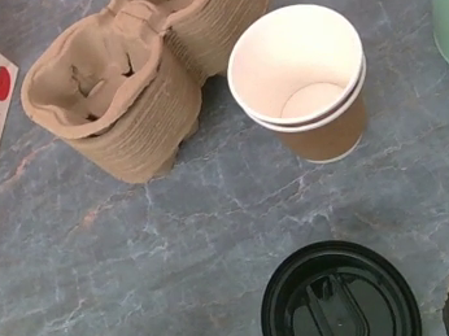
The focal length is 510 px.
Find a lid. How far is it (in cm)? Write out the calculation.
Location: (339, 317)
Endpoints: (262, 324), (419, 324)
Size in the image = 419 - 262 = 157 px
Physical size: about 8.8 cm
Depth = focal length * physical size / size in the image = 510 * 8.8 / 157 = 28.6 cm
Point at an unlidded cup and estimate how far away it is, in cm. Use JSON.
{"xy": [296, 65], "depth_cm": 38.6}
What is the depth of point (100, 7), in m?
0.598
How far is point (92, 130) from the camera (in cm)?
34.2
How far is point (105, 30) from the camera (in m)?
0.416
